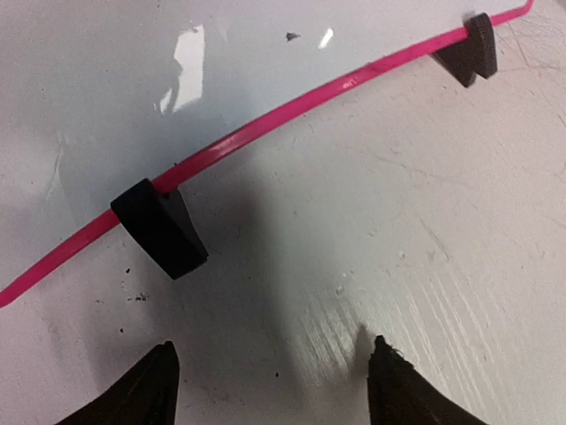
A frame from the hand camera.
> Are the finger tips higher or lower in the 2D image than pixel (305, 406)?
higher
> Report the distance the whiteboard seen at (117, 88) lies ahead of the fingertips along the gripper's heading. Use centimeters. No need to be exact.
~9 cm
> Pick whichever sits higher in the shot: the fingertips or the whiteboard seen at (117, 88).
the whiteboard seen at (117, 88)
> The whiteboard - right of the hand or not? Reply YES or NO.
NO
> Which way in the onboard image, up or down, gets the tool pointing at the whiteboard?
up
